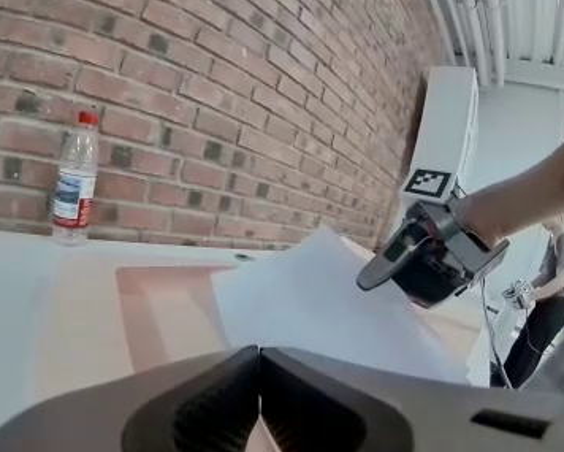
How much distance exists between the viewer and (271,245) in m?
0.755

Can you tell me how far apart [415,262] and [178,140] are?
47.9 centimetres

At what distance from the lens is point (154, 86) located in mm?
389

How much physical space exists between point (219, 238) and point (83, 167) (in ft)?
1.196

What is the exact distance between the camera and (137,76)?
360 mm

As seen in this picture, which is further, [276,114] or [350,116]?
[350,116]

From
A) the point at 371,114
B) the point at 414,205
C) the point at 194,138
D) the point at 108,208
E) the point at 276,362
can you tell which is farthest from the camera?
the point at 371,114

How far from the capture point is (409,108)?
122.1cm

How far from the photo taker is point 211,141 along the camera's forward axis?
513 mm

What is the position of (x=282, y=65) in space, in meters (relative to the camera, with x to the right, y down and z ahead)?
(0.010, -0.430, 0.581)

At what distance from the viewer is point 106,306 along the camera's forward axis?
0.236 m

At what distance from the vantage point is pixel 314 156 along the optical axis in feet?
2.537

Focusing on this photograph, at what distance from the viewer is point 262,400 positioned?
0.315 ft

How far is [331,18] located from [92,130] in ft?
2.566

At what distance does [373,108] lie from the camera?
0.950 m

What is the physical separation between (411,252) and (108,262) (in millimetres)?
443

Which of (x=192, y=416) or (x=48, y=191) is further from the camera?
(x=48, y=191)

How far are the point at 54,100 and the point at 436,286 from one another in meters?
0.644

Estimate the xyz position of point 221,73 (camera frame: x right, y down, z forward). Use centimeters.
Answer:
(-12.9, -34.2, 47.4)

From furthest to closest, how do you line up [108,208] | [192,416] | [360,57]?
[360,57] → [108,208] → [192,416]

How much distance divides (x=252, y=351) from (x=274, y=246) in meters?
0.671

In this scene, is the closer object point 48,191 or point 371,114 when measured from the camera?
point 48,191

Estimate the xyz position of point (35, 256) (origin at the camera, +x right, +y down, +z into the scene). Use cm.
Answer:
(-36.5, 4.3, 24.9)
